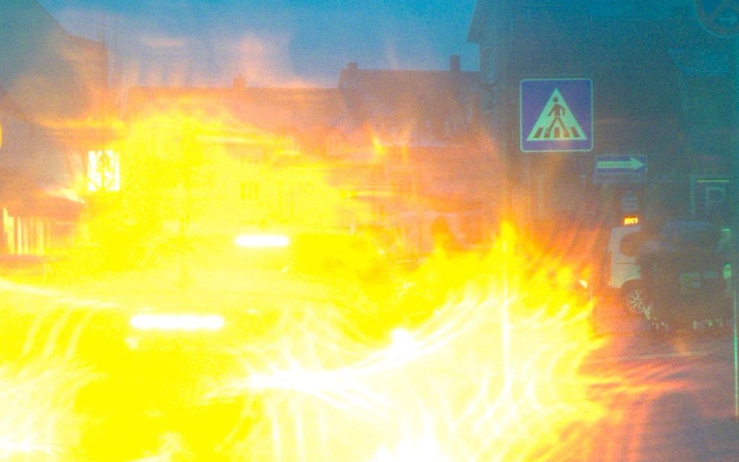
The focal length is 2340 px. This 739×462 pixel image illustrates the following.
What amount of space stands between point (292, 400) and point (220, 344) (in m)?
0.46

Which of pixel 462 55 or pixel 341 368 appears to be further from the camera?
pixel 462 55

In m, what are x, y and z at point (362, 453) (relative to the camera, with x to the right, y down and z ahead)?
(-0.02, 0.57, 6.09)

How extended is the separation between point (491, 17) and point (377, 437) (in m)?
18.3

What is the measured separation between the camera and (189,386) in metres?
6.13

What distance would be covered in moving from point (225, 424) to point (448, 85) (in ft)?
60.4

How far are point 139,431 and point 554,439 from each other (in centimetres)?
1263

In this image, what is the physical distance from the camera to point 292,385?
6.09 metres

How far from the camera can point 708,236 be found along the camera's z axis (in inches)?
1392

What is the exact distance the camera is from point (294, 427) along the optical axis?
6021mm

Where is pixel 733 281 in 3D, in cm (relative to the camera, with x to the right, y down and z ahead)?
(545, 75, 3521)

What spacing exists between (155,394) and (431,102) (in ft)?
60.1

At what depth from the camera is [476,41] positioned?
24128 mm

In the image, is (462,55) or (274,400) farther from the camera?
(462,55)

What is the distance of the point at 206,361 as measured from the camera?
625 centimetres

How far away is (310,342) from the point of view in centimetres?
651

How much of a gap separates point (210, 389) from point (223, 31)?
92 centimetres

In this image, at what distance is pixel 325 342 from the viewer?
20.3 feet

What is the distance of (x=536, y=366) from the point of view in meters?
24.2

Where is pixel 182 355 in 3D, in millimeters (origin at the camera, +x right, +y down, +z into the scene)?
(-502, 333, 6279)

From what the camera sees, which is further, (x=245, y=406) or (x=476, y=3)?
(x=476, y=3)
